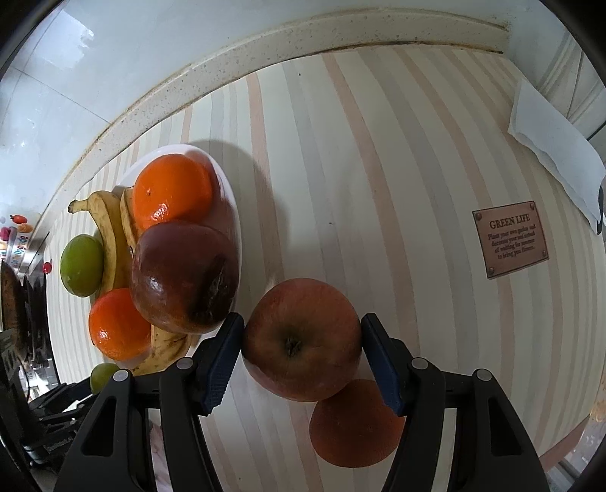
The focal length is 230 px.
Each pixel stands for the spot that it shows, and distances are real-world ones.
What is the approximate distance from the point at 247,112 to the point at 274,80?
1.84 inches

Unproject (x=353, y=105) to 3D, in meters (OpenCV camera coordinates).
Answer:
(0.044, -0.124, 0.160)

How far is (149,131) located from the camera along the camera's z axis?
0.225m

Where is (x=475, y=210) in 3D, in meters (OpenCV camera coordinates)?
(0.122, -0.032, 0.128)

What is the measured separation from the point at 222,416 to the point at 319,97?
284mm

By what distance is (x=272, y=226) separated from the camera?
0.536 feet

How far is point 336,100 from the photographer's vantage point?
165 mm

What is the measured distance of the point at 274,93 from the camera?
0.593 ft

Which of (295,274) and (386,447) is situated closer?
(386,447)

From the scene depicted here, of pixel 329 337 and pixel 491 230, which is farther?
pixel 491 230

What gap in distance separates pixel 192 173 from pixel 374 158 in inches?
4.90

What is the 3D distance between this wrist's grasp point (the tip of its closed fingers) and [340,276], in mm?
39

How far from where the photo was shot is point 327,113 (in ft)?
0.540

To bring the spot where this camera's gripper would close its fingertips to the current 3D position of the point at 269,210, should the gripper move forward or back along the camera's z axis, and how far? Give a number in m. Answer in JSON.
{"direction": "forward", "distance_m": 0.036}

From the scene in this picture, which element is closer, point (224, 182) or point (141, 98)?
point (224, 182)

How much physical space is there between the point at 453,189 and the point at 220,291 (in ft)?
0.529

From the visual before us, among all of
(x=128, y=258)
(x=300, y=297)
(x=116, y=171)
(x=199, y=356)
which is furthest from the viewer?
(x=116, y=171)

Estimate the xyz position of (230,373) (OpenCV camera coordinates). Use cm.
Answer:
(-3.0, 5.0, 8.8)

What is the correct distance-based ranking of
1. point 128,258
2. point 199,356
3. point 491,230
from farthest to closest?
point 128,258, point 491,230, point 199,356

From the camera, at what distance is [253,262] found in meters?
0.163

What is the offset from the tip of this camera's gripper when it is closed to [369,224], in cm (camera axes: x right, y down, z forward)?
(4.4, -5.8, 1.7)

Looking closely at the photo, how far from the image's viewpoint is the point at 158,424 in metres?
0.170

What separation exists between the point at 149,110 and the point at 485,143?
35.5 centimetres

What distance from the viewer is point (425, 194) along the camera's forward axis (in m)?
0.139

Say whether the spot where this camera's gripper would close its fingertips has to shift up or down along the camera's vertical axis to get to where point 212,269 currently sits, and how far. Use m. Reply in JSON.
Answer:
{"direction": "up", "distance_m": 0.030}

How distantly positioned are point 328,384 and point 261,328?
0.038m

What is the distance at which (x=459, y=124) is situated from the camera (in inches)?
5.35
